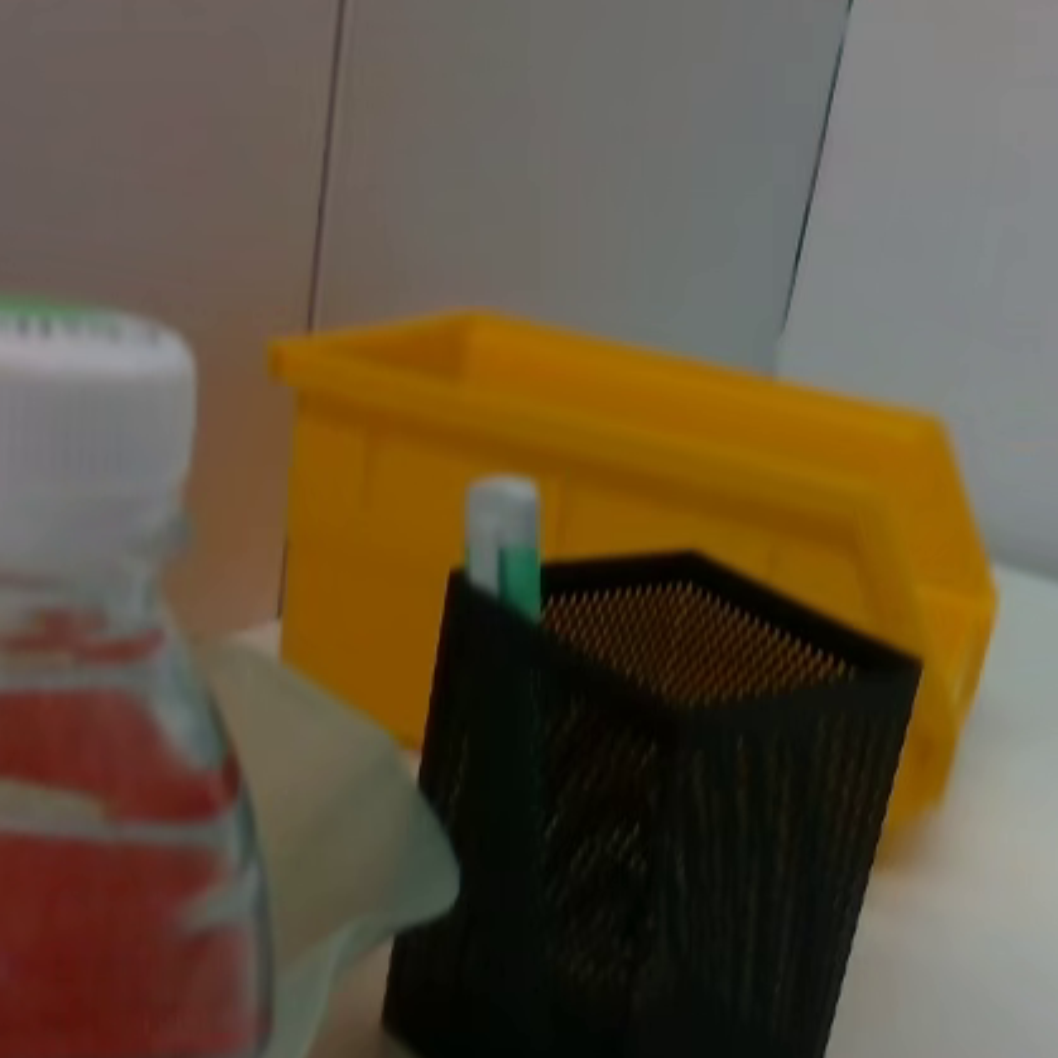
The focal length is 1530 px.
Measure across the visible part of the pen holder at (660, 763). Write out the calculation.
Physical size ≈ 8.8 cm
Opposite edges: (450, 831), (853, 927)
Apparent size = √((853 - 450)² + (927 - 831)²) = 414 px
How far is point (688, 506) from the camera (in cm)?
42.2
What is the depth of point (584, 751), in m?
0.283
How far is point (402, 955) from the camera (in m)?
0.335
